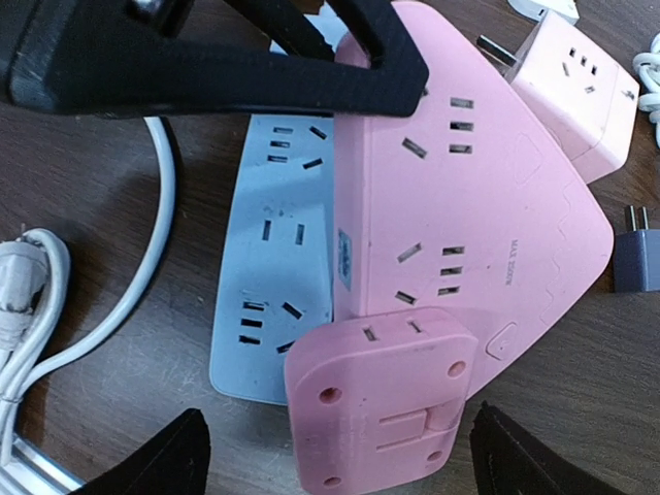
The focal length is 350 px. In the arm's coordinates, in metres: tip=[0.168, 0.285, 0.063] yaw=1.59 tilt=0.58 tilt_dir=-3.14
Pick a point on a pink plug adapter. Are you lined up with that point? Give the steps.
Pink plug adapter: at (575, 88)
Where the gripper would land: (340, 432)
Error right in the picture ≈ 0.097 m
Error up in the picture ≈ 0.118 m
Picture right, in the arm's axes = (cos(yaw), sin(yaw)) = (cos(1.59), sin(1.59)) = (-0.019, 1.000)
Picture up, in the arm's axes = (-sin(yaw), cos(yaw)) = (-1.000, -0.019)
Move = error right × picture right + error up × picture up = 0.097 × (-0.019, 1.000) + 0.118 × (-1.000, -0.019) = (-0.120, 0.095) m
Target = tip + move = (0.168, 0.285) + (-0.120, 0.095) = (0.048, 0.380) m
Distance to move = √((-0.120)² + 0.095²) = 0.153 m
Lined up (within 0.02 m)? 0.153 ≥ 0.02, so no
